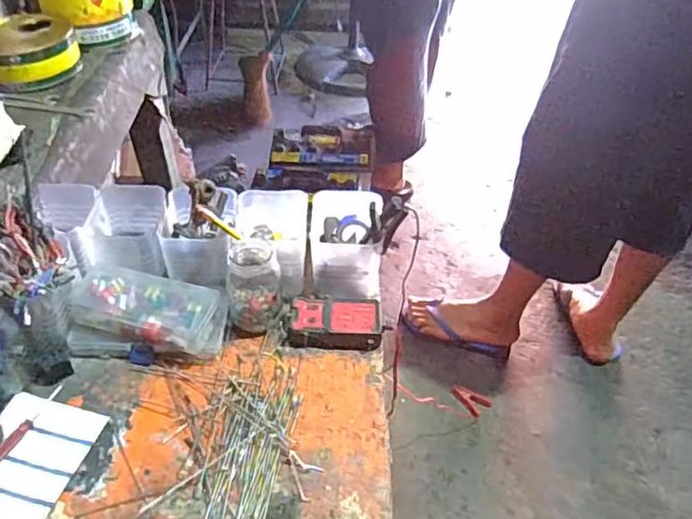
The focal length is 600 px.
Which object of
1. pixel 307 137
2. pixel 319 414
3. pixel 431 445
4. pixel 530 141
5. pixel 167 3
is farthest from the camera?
pixel 167 3

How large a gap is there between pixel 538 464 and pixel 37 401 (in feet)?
2.959

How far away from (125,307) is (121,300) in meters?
0.011

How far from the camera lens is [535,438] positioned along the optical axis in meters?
1.176

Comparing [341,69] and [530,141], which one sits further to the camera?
[341,69]

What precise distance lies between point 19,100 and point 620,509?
4.036ft

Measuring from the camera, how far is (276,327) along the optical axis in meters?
0.704

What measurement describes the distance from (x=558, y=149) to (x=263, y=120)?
1116 millimetres

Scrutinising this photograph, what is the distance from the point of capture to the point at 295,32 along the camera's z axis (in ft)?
7.879

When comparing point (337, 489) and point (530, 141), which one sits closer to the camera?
point (337, 489)

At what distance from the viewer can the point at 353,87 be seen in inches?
83.89

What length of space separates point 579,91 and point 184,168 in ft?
3.507

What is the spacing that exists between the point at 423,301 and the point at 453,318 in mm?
90

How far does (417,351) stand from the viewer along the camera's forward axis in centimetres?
131.2

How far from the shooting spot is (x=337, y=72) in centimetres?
219.3

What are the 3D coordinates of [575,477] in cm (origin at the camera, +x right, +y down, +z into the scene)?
(43.1, 41.1, 114.8)

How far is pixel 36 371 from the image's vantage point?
64.8 centimetres

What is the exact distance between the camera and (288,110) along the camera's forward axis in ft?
6.705

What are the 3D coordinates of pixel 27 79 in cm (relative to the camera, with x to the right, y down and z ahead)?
(-51.5, -29.1, 96.1)

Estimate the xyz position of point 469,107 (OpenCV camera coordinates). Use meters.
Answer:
(0.424, -0.524, 2.092)

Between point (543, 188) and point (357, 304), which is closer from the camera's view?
point (357, 304)

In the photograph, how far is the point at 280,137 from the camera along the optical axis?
1519 millimetres

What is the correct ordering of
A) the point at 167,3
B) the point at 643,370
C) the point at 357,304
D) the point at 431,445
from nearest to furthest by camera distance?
the point at 357,304 → the point at 431,445 → the point at 643,370 → the point at 167,3
